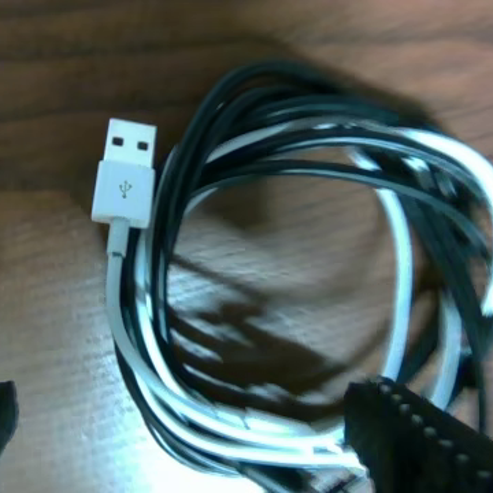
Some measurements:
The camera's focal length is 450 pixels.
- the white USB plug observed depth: 4 in
